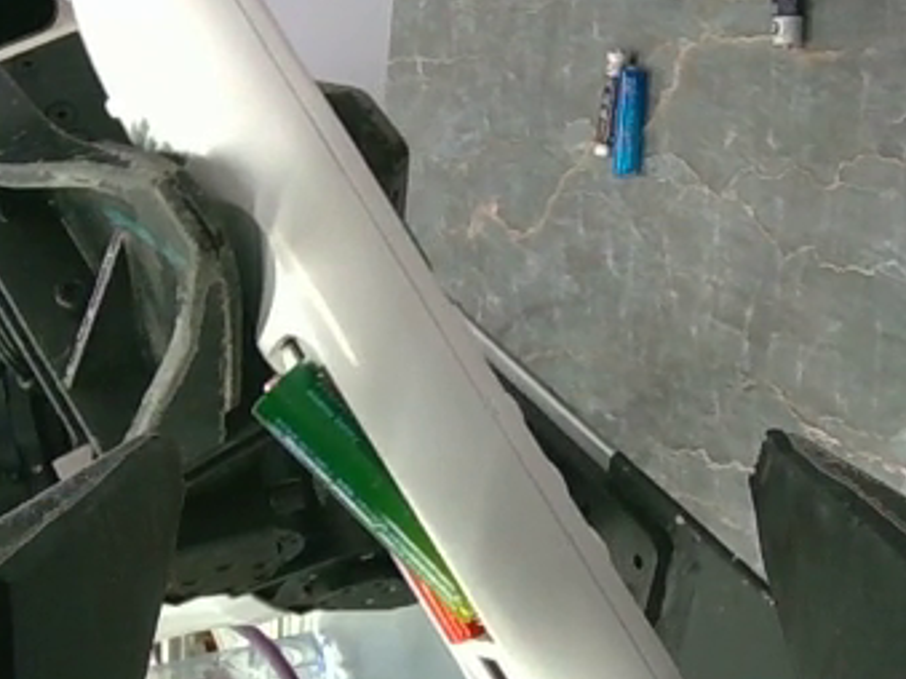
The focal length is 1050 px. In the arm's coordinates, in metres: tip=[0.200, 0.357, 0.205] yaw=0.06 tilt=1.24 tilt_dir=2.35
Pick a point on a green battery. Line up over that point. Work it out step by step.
Green battery: pixel (303, 410)
Where the gripper would land: (463, 458)
Offset right in the picture ~ -0.008 m
Offset up in the picture ~ 0.007 m
Picture right, in the arm's axes = (cos(yaw), sin(yaw)) = (cos(0.06), sin(0.06)) = (0.998, 0.060)
Picture up, in the arm's axes = (-sin(yaw), cos(yaw)) = (-0.060, 0.998)
Move = offset right * picture right + offset up * picture up = -0.008 * (0.998, 0.060) + 0.007 * (-0.060, 0.998) = (-0.008, 0.007) m
Target = tip + move = (0.200, 0.357) + (-0.008, 0.007) = (0.192, 0.364) m
Distance to move = sqrt((-0.008)**2 + 0.007**2) = 0.011 m
Lined up to begin with (within 0.02 m)? 0.011 < 0.02, so yes
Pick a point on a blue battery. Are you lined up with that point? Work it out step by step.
Blue battery: pixel (634, 81)
Where the gripper would land: (463, 458)
Offset right in the picture ~ -0.213 m (as if seen from straight overhead; perspective puts the point's pixel right of the landing spot)
Offset up in the picture ~ 0.092 m
Picture right, in the arm's axes = (cos(yaw), sin(yaw)) = (cos(0.06), sin(0.06)) = (0.998, 0.060)
Picture up, in the arm's axes = (-sin(yaw), cos(yaw)) = (-0.060, 0.998)
Move = offset right * picture right + offset up * picture up = -0.213 * (0.998, 0.060) + 0.092 * (-0.060, 0.998) = (-0.218, 0.079) m
Target = tip + move = (0.200, 0.357) + (-0.218, 0.079) = (-0.018, 0.436) m
Distance to move = sqrt((-0.218)**2 + 0.079**2) = 0.232 m
Lined up (within 0.02 m)? 0.232 >= 0.02, so no
